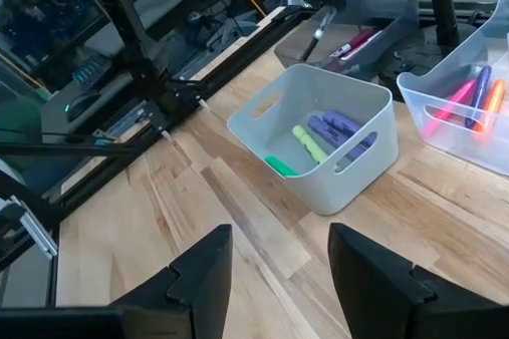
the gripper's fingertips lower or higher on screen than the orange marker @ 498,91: lower
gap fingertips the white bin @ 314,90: 15.6 inches
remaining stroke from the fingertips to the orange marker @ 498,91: 10.2 inches
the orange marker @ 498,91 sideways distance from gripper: 9.9 inches to the right
